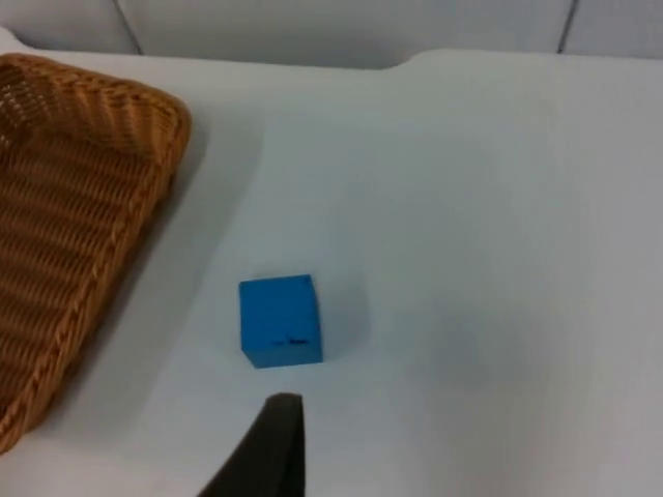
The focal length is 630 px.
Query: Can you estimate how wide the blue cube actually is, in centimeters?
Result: 5 centimetres
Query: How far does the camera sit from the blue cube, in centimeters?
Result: 41 centimetres
